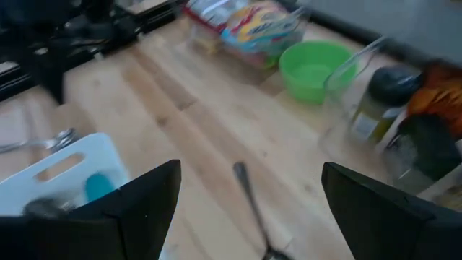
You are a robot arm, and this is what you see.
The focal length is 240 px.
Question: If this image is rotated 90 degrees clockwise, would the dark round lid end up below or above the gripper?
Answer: below

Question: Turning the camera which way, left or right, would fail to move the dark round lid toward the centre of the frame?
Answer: left

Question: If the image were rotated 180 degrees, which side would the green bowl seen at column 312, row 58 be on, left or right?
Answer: left

